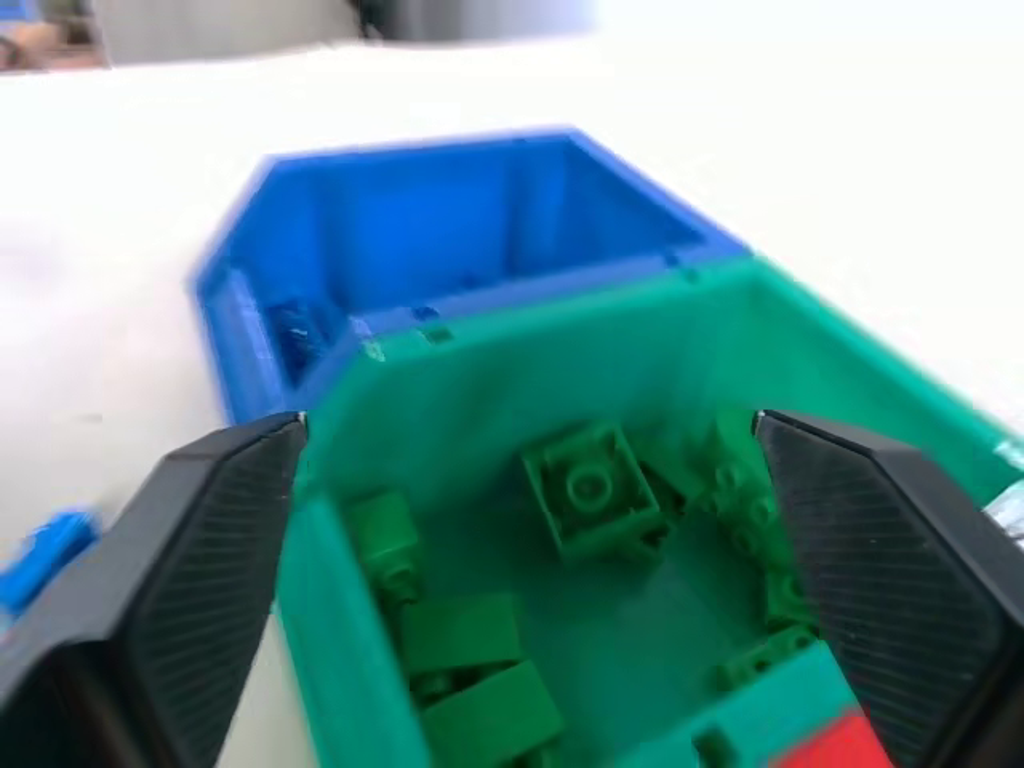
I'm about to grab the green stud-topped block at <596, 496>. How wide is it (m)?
about 0.034 m
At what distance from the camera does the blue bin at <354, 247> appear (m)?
about 0.270 m
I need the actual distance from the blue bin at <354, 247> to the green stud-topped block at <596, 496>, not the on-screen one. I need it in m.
about 0.149 m
